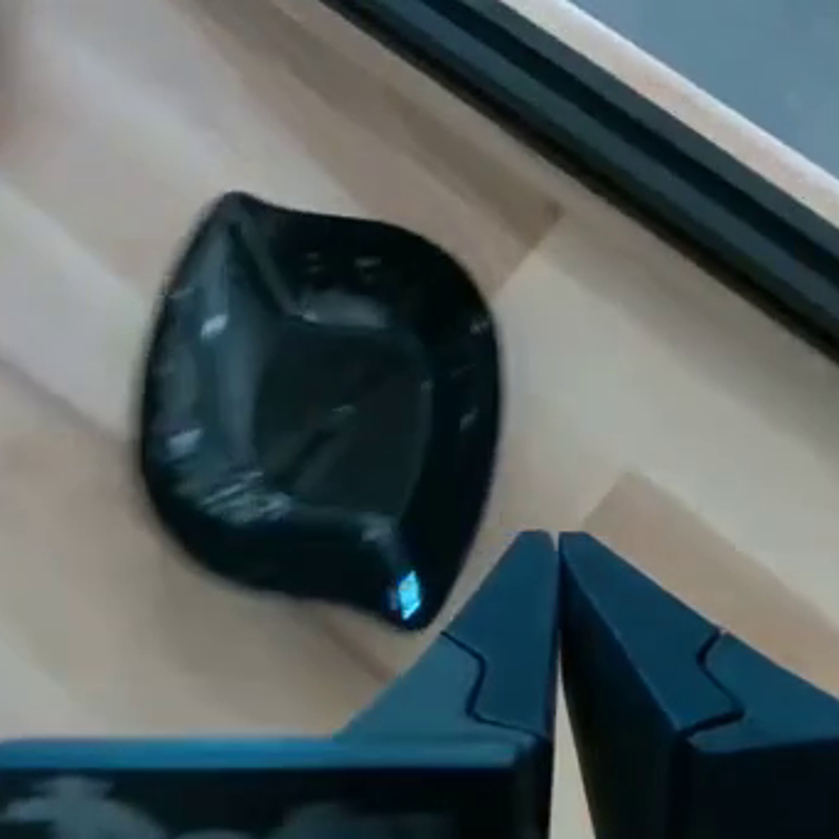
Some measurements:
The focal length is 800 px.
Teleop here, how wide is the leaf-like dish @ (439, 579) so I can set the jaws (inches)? 3.3 inches
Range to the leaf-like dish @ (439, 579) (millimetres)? 173 millimetres
